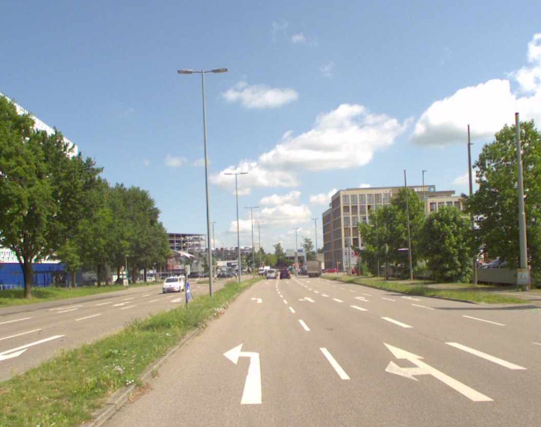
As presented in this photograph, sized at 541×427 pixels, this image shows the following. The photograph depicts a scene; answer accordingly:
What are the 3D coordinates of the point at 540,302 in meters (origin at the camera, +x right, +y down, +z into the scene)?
(11.19, 3.70, 20.76)

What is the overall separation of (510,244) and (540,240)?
3762mm

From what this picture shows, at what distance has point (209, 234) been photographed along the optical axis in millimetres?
26208

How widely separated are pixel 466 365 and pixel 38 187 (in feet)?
113

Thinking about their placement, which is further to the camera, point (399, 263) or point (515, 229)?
point (399, 263)

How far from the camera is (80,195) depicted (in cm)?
4205

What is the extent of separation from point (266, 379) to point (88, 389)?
251cm

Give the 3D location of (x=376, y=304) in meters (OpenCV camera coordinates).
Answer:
(5.00, 4.33, 23.47)

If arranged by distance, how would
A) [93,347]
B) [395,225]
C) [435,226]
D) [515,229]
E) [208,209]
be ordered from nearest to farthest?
[93,347] < [208,209] < [515,229] < [435,226] < [395,225]

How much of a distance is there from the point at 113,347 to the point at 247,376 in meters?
3.16

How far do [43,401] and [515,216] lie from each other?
1178 inches

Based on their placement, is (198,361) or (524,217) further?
(524,217)

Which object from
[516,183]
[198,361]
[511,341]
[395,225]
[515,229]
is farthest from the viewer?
[395,225]

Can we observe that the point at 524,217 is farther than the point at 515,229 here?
No

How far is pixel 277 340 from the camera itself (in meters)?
11.2

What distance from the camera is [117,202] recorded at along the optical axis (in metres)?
74.8

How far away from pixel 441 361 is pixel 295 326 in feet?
20.7

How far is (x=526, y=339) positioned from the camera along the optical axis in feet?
36.9

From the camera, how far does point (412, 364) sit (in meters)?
8.06

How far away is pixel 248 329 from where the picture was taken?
1336 centimetres

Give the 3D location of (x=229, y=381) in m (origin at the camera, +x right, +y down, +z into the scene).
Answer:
(-0.60, 2.39, 6.95)

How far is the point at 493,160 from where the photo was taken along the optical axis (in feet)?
106

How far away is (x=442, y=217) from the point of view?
43377 mm
